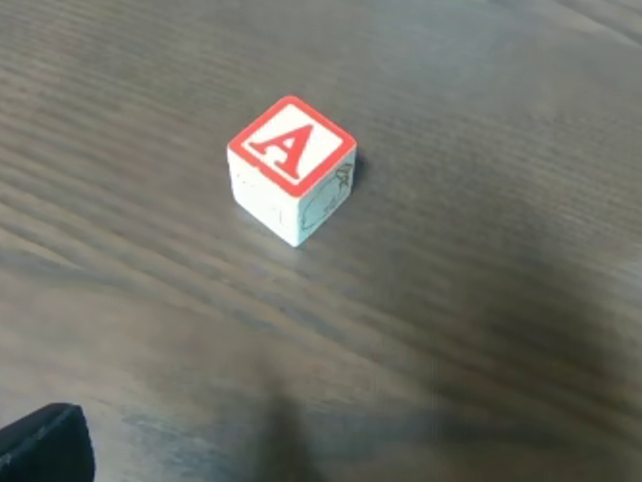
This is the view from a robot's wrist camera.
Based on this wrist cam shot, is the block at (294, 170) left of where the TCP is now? yep
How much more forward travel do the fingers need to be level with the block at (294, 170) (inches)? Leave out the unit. 4.2
